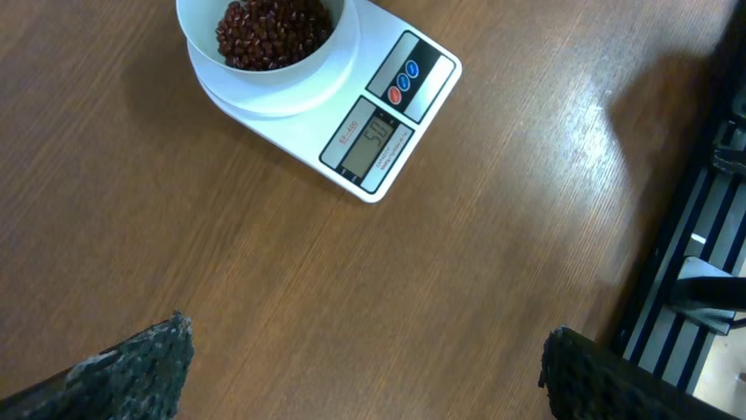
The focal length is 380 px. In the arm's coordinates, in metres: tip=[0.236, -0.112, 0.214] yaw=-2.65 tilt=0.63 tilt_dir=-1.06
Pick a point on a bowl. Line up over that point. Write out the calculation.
Bowl: pixel (195, 18)
Where the gripper would land: (376, 297)
Error right in the image ≈ -0.134 m
Error up in the image ≈ 0.203 m
Image right, in the arm's axes = (cos(yaw), sin(yaw)) = (cos(-2.65), sin(-2.65)) = (-0.882, -0.472)
Image up, in the arm's axes = (-sin(yaw), cos(yaw)) = (0.472, -0.882)
Move = error right × image right + error up × image up = -0.134 × (-0.882, -0.472) + 0.203 × (0.472, -0.882) = (0.214, -0.116) m
Target = tip + move = (0.236, -0.112) + (0.214, -0.116) = (0.450, -0.228) m
Distance to move = √(0.214² + (-0.116)²) = 0.243 m
Lined up before moving (within 0.02 m)? 0.243 ≥ 0.02, so no
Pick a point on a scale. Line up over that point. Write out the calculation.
Scale: pixel (347, 117)
Where the gripper would land: (376, 297)
Error right in the image ≈ -0.024 m
Error up in the image ≈ 0.149 m
Image right, in the arm's axes = (cos(yaw), sin(yaw)) = (cos(-2.65), sin(-2.65)) = (-0.882, -0.472)
Image up, in the arm's axes = (-sin(yaw), cos(yaw)) = (0.472, -0.882)
Move = error right × image right + error up × image up = -0.024 × (-0.882, -0.472) + 0.149 × (0.472, -0.882) = (0.091, -0.120) m
Target = tip + move = (0.236, -0.112) + (0.091, -0.120) = (0.327, -0.232) m
Distance to move = √(0.091² + (-0.120)²) = 0.151 m
Lined up before moving (within 0.02 m)? 0.151 ≥ 0.02, so no
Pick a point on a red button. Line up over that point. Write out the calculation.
Red button: pixel (394, 93)
Where the gripper would land: (376, 297)
Error right in the image ≈ 0.015 m
Error up in the image ≈ 0.172 m
Image right, in the arm's axes = (cos(yaw), sin(yaw)) = (cos(-2.65), sin(-2.65)) = (-0.882, -0.472)
Image up, in the arm's axes = (-sin(yaw), cos(yaw)) = (0.472, -0.882)
Move = error right × image right + error up × image up = 0.015 × (-0.882, -0.472) + 0.172 × (0.472, -0.882) = (0.068, -0.159) m
Target = tip + move = (0.236, -0.112) + (0.068, -0.159) = (0.304, -0.271) m
Distance to move = √(0.068² + (-0.159)²) = 0.173 m
Lined up before moving (within 0.02 m)? 0.173 ≥ 0.02, so no
